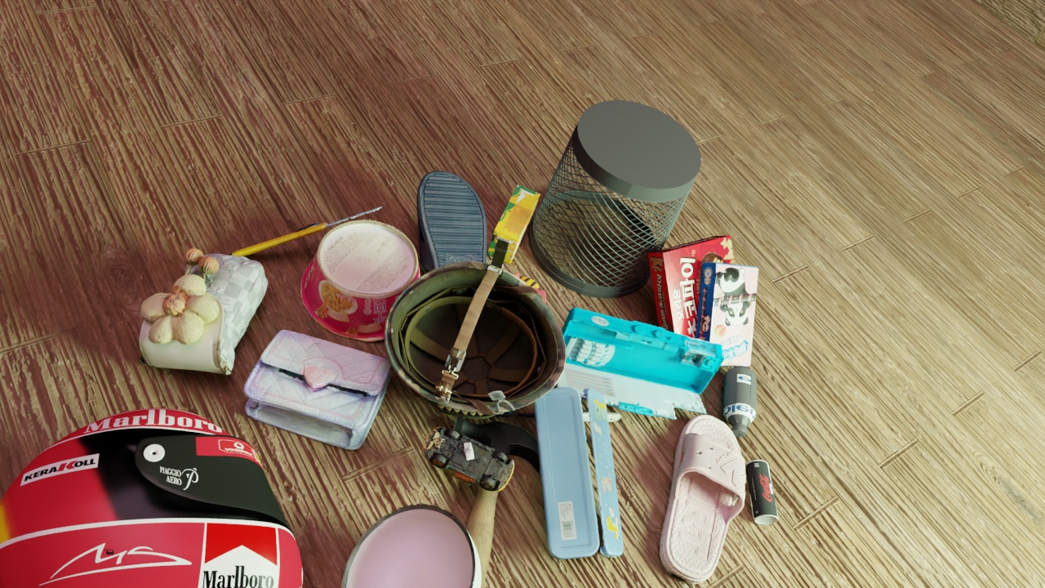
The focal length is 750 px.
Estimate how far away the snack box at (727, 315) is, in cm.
113.0
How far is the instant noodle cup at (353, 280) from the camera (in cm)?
105.6
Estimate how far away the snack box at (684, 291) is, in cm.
114.8
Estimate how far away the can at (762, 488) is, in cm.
101.5
